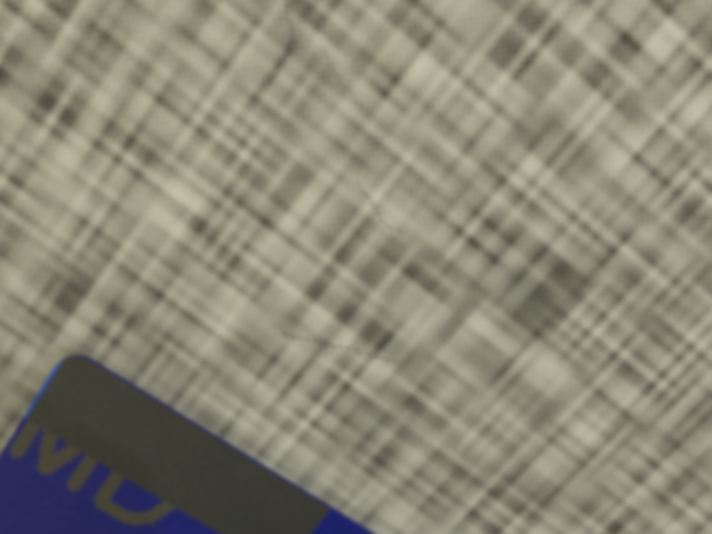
Tell me the distance from the camera to point column 570, row 261.
1: 26.1 centimeters 2: 15.9 centimeters 3: 9.7 centimeters 4: 5.9 centimeters
3
What depth would a depth sensor at the camera report for point column 709, row 186?
1: 6.3 centimeters 2: 9.6 centimeters
2
Find the distance between point column 550, row 178 and the camera.
1: 9.4 centimeters 2: 17.4 centimeters
1
distance from point column 441, row 511 to point column 488, row 63?
1: 3.0 centimeters 2: 1.6 centimeters 3: 5.3 centimeters 4: 9.7 centimeters
3
Now find how far point column 550, row 178 is from point column 478, row 180.
0.8 centimeters.
